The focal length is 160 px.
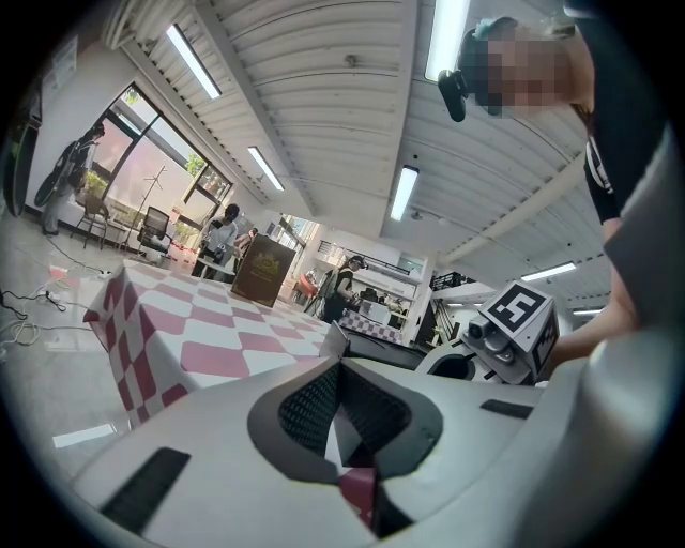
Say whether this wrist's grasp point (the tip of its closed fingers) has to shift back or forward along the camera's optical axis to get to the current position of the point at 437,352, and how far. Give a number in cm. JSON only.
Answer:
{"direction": "forward", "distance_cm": 7.5}

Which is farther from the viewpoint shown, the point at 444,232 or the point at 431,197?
the point at 444,232

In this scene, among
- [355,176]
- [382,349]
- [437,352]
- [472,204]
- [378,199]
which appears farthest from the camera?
[378,199]

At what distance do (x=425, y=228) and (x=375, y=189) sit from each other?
139.5 cm

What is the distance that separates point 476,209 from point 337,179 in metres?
2.542

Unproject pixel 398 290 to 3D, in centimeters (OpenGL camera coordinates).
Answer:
(138.8, -43.3, -388.5)

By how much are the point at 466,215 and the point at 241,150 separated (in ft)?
15.587

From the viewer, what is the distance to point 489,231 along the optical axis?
2.231 metres

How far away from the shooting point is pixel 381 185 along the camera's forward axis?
2.612 metres

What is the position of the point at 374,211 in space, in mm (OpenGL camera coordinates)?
(689, 1372, -3410)

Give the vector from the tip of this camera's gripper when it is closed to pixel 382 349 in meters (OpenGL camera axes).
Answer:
(0.072, -0.100, -0.192)

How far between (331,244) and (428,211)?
2.488 metres

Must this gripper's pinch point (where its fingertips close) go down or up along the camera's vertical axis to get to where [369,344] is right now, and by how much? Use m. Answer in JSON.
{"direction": "down", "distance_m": 0.090}

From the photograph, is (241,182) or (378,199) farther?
(241,182)

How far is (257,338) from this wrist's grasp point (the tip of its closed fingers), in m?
0.246

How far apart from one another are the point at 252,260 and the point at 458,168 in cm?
252.7

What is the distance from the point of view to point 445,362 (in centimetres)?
17.1

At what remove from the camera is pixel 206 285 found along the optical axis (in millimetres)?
410

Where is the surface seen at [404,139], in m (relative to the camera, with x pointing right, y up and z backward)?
(0.766, 1.680, -1.613)

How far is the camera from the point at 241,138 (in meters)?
2.351

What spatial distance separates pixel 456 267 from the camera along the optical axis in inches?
148.26

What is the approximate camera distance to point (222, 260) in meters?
1.744

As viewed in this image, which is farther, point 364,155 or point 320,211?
point 320,211

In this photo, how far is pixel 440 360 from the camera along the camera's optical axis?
17.3 centimetres

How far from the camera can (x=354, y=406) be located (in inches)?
3.11

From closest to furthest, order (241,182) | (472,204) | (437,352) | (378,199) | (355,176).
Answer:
1. (437,352)
2. (472,204)
3. (355,176)
4. (378,199)
5. (241,182)

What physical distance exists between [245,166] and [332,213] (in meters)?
2.630
